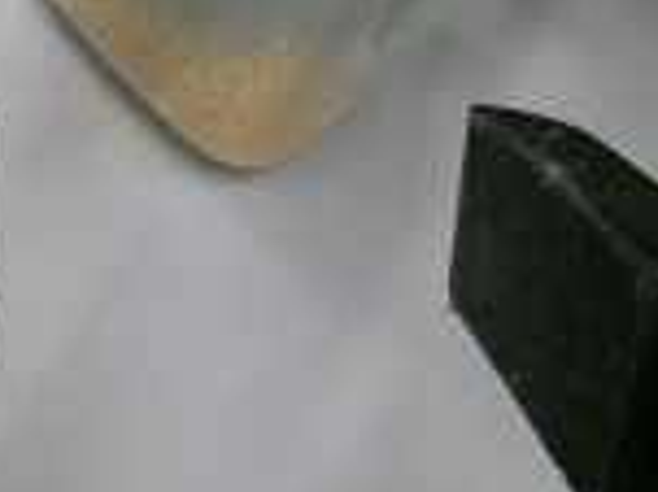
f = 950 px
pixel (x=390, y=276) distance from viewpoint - 195 mm
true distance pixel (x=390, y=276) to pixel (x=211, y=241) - 37 mm
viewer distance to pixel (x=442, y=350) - 193 mm
